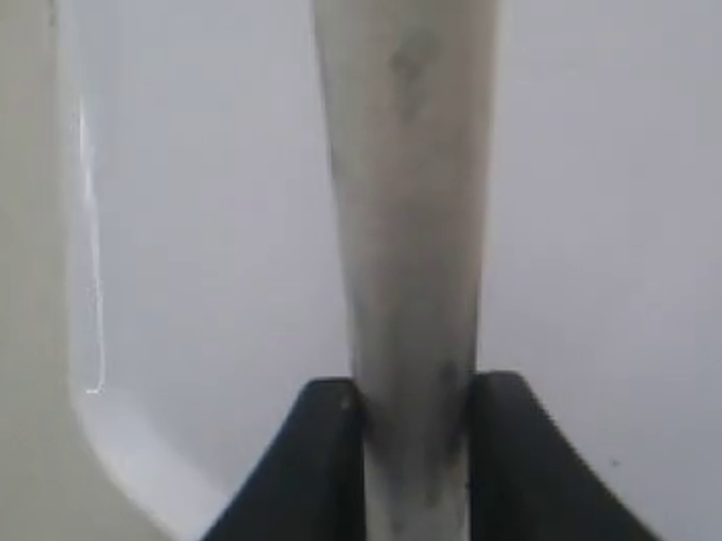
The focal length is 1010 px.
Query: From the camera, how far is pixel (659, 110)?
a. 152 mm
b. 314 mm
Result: a
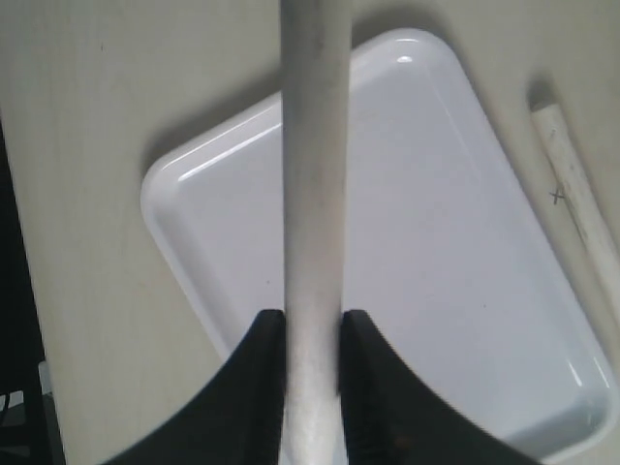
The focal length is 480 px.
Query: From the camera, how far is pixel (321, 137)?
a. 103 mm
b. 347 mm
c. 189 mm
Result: a
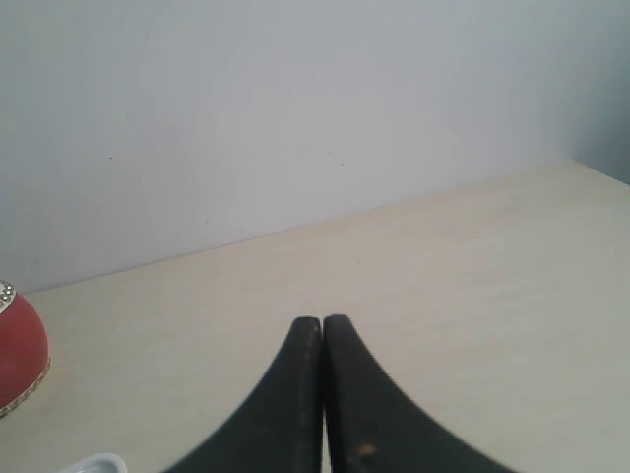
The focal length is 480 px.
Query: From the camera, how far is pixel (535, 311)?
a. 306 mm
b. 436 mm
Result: b
